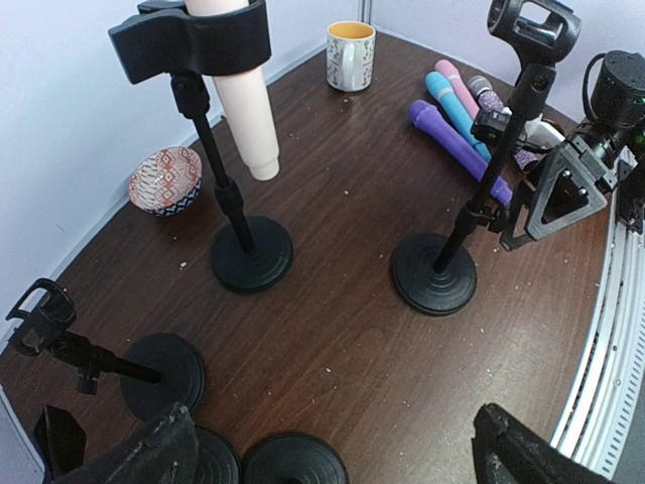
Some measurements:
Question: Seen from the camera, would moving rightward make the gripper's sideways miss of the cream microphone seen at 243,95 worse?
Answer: yes

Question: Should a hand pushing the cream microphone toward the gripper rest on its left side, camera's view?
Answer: yes

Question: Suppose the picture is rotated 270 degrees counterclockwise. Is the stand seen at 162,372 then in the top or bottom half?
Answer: top

